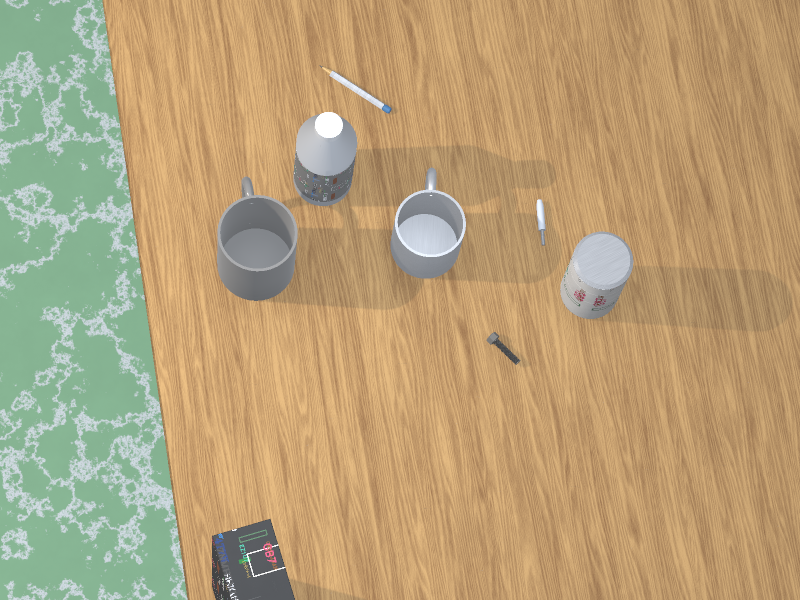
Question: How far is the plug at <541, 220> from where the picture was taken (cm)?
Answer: about 306 cm

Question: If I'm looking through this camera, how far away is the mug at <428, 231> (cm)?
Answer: about 305 cm

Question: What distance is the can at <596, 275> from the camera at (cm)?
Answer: about 293 cm

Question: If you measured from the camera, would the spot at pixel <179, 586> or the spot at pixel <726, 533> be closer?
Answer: the spot at pixel <726, 533>

